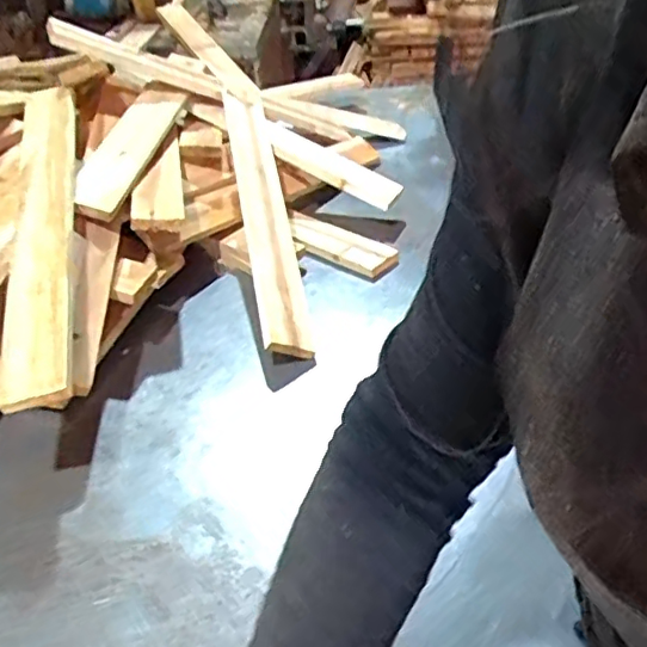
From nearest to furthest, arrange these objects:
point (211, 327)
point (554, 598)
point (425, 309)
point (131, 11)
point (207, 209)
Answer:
point (425, 309) < point (554, 598) < point (211, 327) < point (207, 209) < point (131, 11)

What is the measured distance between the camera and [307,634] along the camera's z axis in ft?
1.101

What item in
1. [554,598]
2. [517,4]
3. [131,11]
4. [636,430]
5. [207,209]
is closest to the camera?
[636,430]

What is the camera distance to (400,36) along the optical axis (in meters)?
2.240

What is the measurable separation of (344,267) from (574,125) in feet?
2.330

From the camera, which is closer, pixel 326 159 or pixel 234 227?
pixel 234 227

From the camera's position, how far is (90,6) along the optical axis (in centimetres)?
147.8

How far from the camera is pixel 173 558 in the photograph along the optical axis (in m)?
0.570

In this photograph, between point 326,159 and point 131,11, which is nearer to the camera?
point 326,159

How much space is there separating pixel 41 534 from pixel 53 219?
1.060ft

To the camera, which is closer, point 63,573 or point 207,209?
point 63,573

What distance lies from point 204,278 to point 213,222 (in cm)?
8.3

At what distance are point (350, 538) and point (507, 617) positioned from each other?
233 millimetres

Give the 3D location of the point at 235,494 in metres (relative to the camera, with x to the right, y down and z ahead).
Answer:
(-0.080, 0.157, 0.622)

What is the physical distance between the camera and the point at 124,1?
1.484 m

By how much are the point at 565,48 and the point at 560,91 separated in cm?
1.4

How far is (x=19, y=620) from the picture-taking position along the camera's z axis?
20.77 inches

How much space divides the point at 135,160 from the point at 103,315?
0.288m

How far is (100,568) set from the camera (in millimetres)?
566

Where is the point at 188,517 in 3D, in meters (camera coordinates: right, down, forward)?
(-0.120, 0.172, 0.602)

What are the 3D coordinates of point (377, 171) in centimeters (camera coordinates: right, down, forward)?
(9.5, -26.6, 119.1)

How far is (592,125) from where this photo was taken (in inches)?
8.30

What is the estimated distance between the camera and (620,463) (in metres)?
0.205
